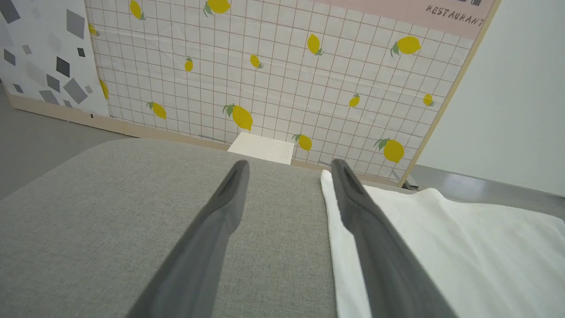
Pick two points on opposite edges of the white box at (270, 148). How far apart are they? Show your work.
True size ≈ 22.7 cm
Opposite edges: (234, 140), (292, 154)
Apparent size = √((292 - 234)² + (154 - 140)²) = 60 px
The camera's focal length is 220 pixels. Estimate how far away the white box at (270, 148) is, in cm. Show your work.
Distance from the camera = focal length · true size / apparent size = 220 · 22.7 / 60 = 83.2 cm
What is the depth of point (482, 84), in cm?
82.9
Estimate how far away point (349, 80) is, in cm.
73.9
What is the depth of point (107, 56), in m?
0.807
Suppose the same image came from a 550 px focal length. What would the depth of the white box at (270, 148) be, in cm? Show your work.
Distance from the camera = focal length · true size / apparent size = 550 · 22.7 / 60 = 208.1 cm
